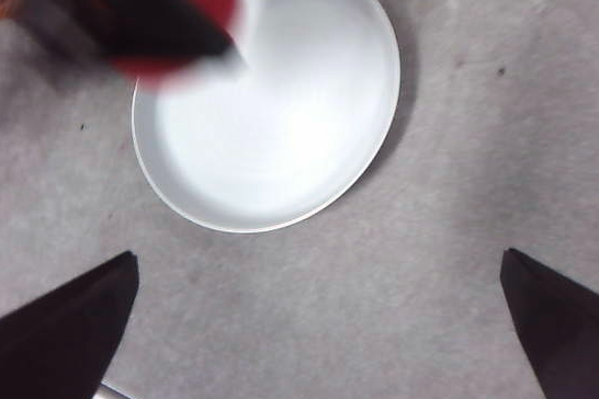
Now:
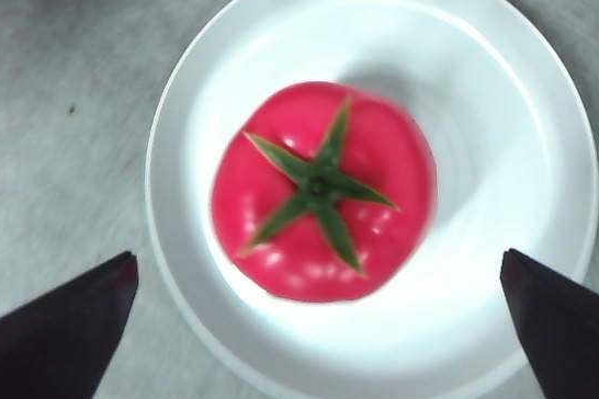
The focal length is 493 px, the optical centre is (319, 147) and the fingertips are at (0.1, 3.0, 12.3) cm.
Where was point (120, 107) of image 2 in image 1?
[113, 113]
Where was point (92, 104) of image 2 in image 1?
[95, 118]
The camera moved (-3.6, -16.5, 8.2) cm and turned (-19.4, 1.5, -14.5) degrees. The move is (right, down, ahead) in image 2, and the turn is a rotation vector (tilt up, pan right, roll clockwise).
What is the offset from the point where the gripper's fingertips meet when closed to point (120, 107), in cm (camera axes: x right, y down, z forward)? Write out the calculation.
Same point in image 1: (113, 113)
Lens distortion: small
Corrected for the turn = (113, 113) rotated by (19.4, -1.5, 14.5) degrees = (114, -127)
Shift in y = -127 - 107 = -234 px
Pixels from centre = -127 - 147 = -274 px
Depth = (focal length × move down - pixels from centre × move ahead) / shift = (493 × (-16.5) - (-274) × 8.2) / (-234) = (-8134.5 - (-2246.8)) / (-234) = -5887.7 / (-234) = 25.2 cm
Right of the camera = (x - centre x) × depth / focal length = (120 - 319) × 25.2 / 493 = -10.2 cm
Down from the camera = (y - centre y) × depth / focal length = (107 - 147) × 25.2 / 493 = -2.0 cm
Offset = (right, down, depth) - fingertips = (-10.2, -2.0, 25.2) - (0.1, 3.0, 12.3) = (-10.3, -5.0, 12.9) cm
Would closing now pinch that exact spot? no
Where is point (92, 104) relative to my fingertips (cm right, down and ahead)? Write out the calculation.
Same point in image 1: (95, 118)
Lens distortion: small
Corrected for the turn = (95, 118) rotated by (19.4, -1.5, 14.5) degrees = (94, -126)
Shift in y = -126 - 104 = -230 px
Pixels from centre = -126 - 147 = -273 px
Depth = (focal length × move down - pixels from centre × move ahead) / shift = (493 × (-16.5) - (-273) × 8.2) / (-230) = (-8134.5 - (-2238.6)) / (-230) = -5895.9 / (-230) = 25.6 cm
Right of the camera = (x - centre x) × depth / focal length = (92 - 319) × 25.6 / 493 = -11.8 cm
Down from the camera = (y - centre y) × depth / focal length = (104 - 147) × 25.6 / 493 = -2.2 cm
Offset = (right, down, depth) - fingertips = (-11.8, -2.2, 25.6) - (0.1, 3.0, 12.3) = (-11.9, -5.2, 13.3) cm
Would closing now pinch that exact spot? no
